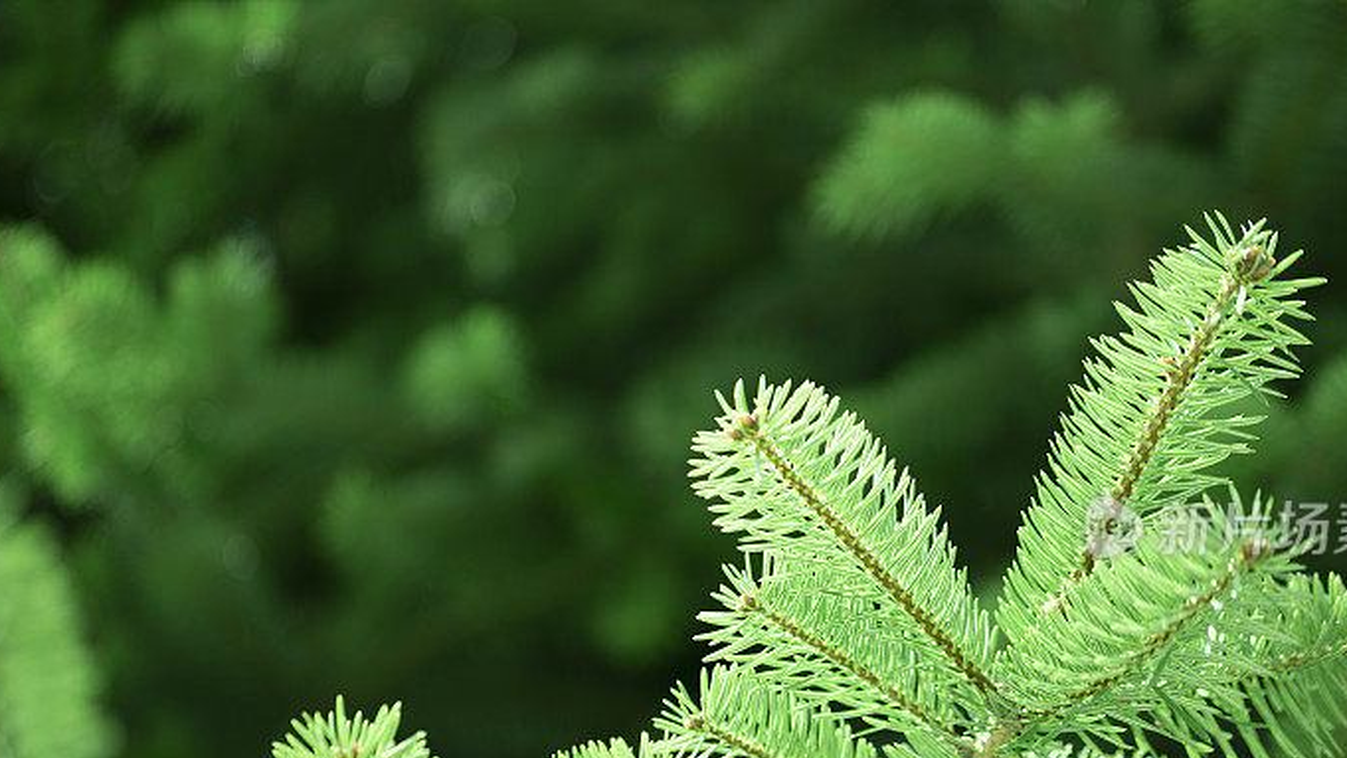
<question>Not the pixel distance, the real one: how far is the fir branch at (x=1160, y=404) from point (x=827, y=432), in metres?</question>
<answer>0.068</answer>
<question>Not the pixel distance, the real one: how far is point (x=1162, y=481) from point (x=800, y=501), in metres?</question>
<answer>0.078</answer>
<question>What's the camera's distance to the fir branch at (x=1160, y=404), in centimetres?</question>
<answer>32.9</answer>
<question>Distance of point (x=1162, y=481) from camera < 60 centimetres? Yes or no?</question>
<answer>Yes</answer>
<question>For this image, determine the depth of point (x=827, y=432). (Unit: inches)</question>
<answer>13.1</answer>
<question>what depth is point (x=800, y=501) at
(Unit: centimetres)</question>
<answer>32.9</answer>
